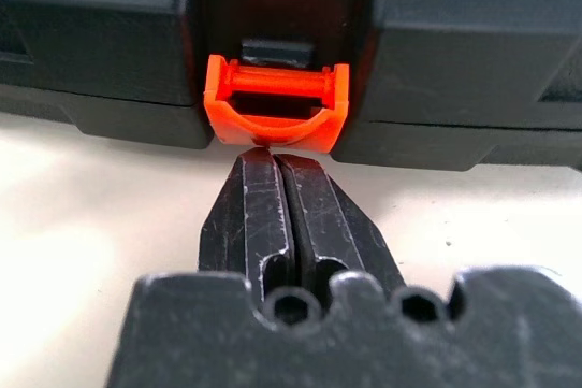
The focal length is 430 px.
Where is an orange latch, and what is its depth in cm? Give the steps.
Location: (231, 81)
Edge pixels: (204, 99), (347, 108)
Size in the image = √((347 − 204)² + (108 − 99)²) = 143 px
True size ≈ 2.9 cm
Distance from the camera = focal length × true size ÷ size in the image = 430 × 2.9 ÷ 143 = 8.7 cm
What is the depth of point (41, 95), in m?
0.107
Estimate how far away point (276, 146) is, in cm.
9.9
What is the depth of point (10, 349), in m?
0.110
